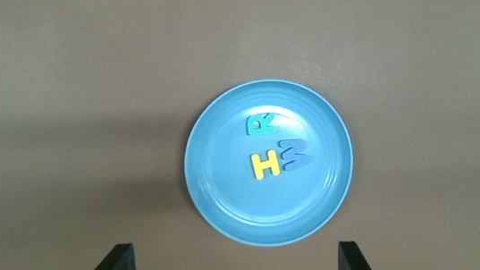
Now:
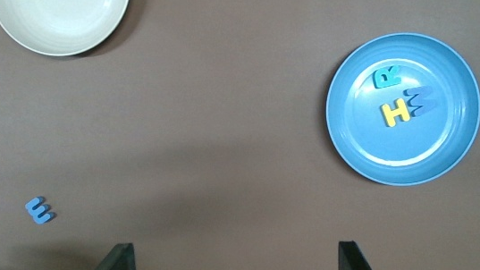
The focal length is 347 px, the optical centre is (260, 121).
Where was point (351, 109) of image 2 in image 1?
[216, 156]
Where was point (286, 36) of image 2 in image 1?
[155, 62]
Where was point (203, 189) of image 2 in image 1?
[34, 227]
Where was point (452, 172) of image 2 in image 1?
[319, 234]
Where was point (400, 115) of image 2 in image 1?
[269, 168]
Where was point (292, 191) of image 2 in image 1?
[142, 239]
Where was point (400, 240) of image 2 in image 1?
out of view
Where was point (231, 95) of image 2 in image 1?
[82, 121]
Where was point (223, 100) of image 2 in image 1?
[71, 125]
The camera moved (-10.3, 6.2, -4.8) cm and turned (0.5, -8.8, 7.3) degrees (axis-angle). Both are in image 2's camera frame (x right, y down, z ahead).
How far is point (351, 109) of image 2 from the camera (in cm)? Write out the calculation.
Match in image 1: (216, 156)
Lens distortion: small
With the camera's turn undone = (216, 156) rotated by (-0.5, 8.8, -7.3) degrees = (274, 161)
Parallax in x = 274 - 351 = -77 px
Pixels from centre = 274 - 260 = 14 px
Depth = (focal length · move right - pixels from centre · move ahead) / parallax = (347 · (-10.3) - 14 · (-4.8)) / (-77) = (-3574.1 - (-67.2)) / (-77) = -3506.9 / (-77) = 45.5 cm
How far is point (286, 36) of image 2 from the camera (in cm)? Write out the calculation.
Match in image 1: (155, 62)
Lens distortion: small
With the camera's turn undone = (155, 62) rotated by (-0.5, 8.8, -7.3) degrees = (205, 77)
Parallax in x = 205 - 286 = -81 px
Pixels from centre = 205 - 260 = -55 px
Depth = (focal length · move right - pixels from centre · move ahead) / parallax = (347 · (-10.3) - (-55) · (-4.8)) / (-81) = (-3574.1 - 264) / (-81) = -3838.1 / (-81) = 47.4 cm
